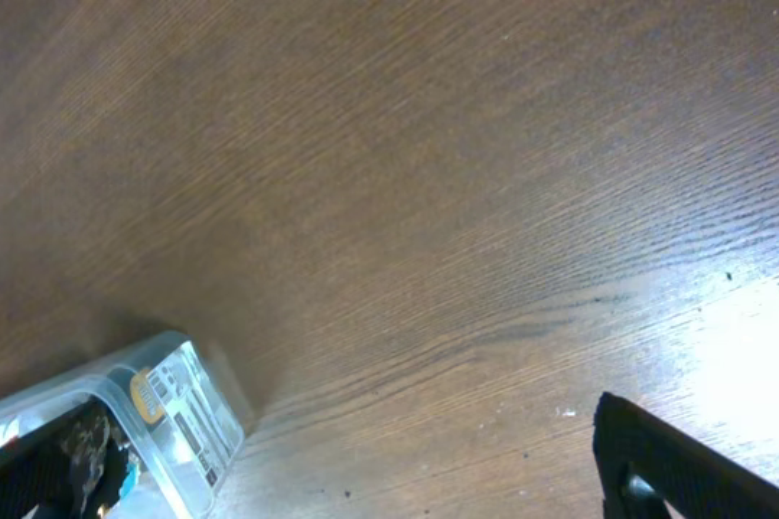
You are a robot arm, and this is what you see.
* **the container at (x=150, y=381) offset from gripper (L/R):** 11 centimetres left
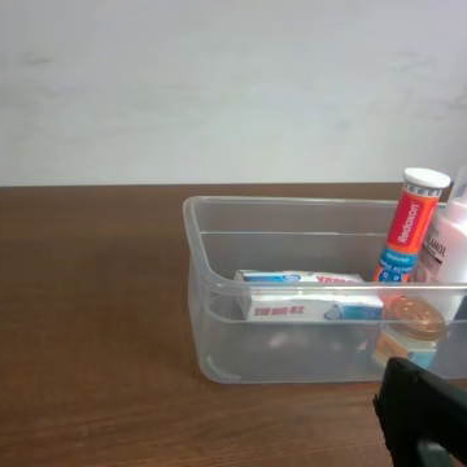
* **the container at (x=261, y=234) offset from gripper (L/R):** 7 centimetres right
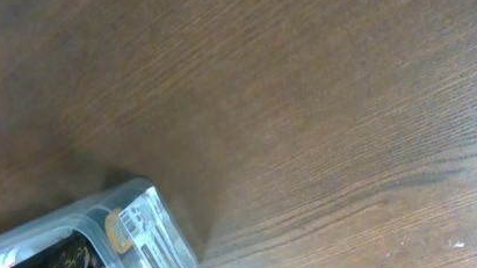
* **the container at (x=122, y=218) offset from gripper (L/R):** 11 centimetres left
